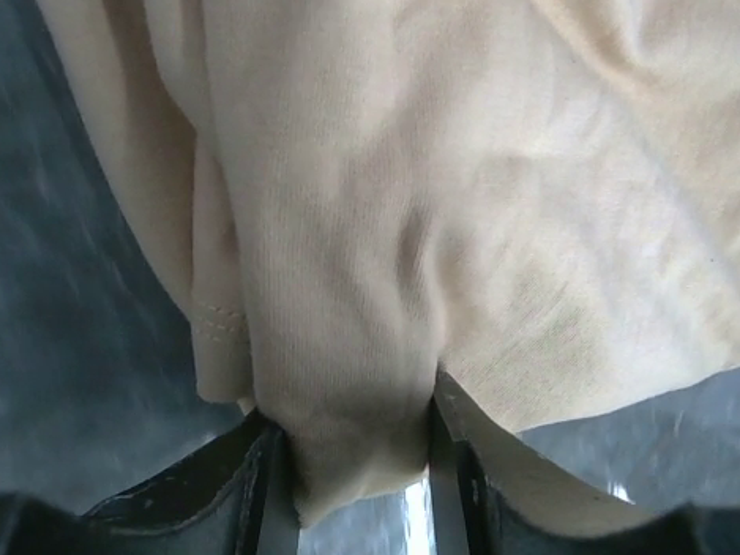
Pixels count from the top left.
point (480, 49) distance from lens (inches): 4.8
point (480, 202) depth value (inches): 4.8
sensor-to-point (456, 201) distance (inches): 4.7
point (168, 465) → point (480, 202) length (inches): 3.6
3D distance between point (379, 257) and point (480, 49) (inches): 1.8
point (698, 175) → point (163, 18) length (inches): 5.5
